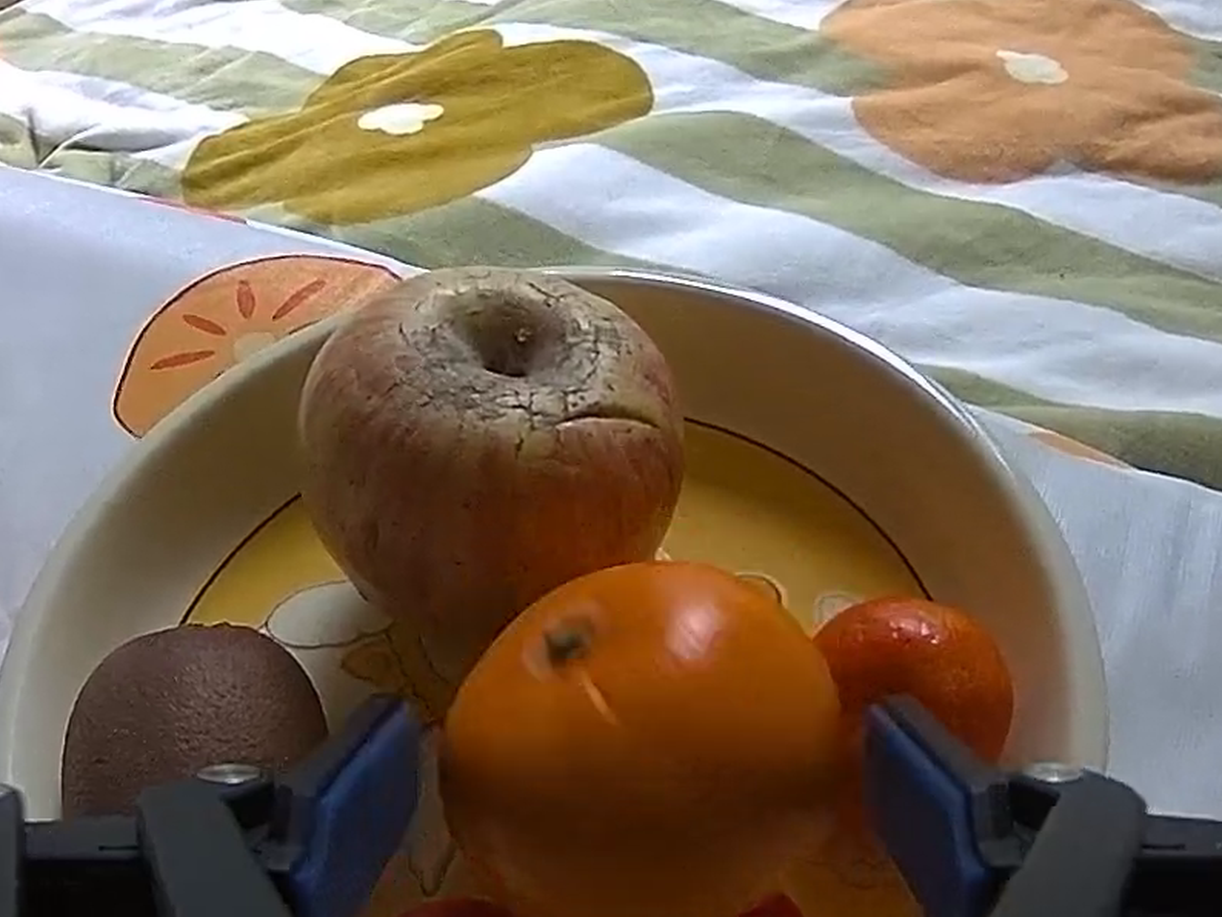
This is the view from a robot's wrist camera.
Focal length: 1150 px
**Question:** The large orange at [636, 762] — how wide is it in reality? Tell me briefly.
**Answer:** 4.9 centimeters or so.

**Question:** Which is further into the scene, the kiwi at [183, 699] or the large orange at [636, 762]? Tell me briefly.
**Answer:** The kiwi sits farther back.

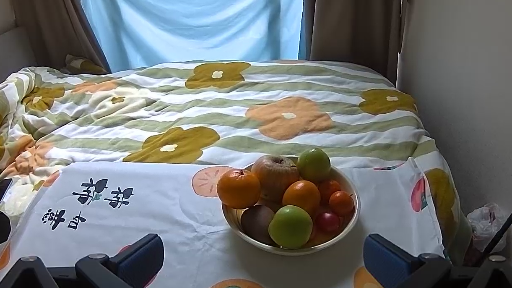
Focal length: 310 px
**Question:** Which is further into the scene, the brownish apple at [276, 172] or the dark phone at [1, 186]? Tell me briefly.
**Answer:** The dark phone sits farther back.

